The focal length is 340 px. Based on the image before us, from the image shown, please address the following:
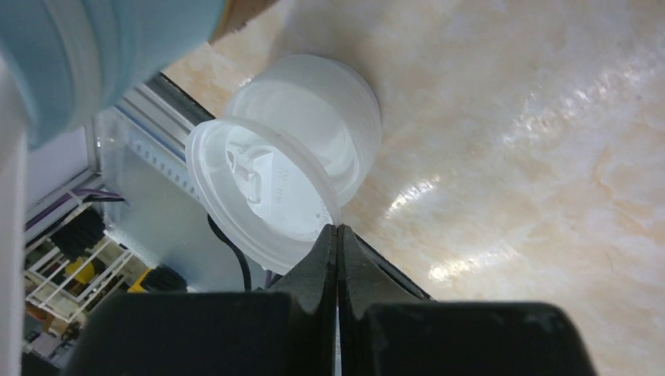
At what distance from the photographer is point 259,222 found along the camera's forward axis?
18.6cm

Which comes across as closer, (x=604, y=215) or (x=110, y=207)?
(x=604, y=215)

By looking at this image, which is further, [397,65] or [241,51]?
[241,51]

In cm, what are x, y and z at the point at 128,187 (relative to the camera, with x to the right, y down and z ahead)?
(-30.2, -0.1, 48.4)

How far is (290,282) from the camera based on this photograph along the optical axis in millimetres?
85

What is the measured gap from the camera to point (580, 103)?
162 mm

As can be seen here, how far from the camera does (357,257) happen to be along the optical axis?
0.341 ft

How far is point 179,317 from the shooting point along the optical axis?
1.27 inches

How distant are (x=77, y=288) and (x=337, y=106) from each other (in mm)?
4589

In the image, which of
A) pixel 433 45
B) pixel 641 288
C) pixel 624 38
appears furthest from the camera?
pixel 641 288

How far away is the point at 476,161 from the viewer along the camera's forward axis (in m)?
0.211

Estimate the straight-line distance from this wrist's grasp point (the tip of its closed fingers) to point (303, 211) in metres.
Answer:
0.029

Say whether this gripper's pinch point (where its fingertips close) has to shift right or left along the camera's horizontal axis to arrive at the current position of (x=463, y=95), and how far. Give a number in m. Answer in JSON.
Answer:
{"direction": "right", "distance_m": 0.069}

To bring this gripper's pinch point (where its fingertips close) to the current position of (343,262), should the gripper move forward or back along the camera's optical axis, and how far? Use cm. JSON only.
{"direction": "back", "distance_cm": 5.0}

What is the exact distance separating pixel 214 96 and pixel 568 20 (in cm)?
24.0

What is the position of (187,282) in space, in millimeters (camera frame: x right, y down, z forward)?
(-314, 196, 699)

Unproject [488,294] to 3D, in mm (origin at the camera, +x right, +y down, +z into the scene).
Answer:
(134, 95, 300)

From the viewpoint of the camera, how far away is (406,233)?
29.1cm

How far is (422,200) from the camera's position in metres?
0.255

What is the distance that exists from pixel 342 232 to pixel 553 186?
5.68 inches

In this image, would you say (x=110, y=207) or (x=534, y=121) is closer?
(x=534, y=121)

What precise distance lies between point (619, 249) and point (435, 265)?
5.27 inches

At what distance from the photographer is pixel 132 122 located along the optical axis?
13.85 inches

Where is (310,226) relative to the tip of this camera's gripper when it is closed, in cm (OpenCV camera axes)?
(-1.4, 0.0, 2.4)

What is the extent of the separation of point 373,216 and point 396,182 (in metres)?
0.052

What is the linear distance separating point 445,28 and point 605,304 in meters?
0.232

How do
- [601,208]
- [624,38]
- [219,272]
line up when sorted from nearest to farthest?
[624,38], [601,208], [219,272]
